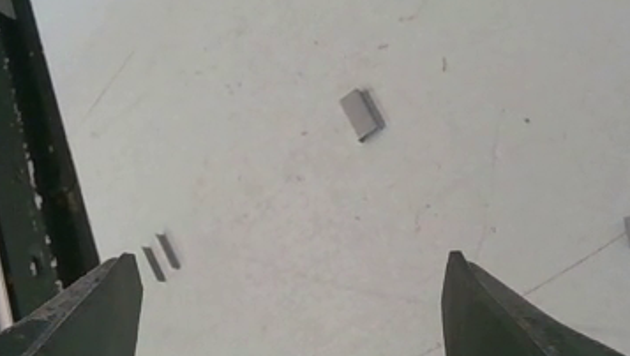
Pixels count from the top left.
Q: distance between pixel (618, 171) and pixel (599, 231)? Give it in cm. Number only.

2.7

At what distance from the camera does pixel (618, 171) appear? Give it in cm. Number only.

33.2

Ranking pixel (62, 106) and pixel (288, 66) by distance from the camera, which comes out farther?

pixel (62, 106)

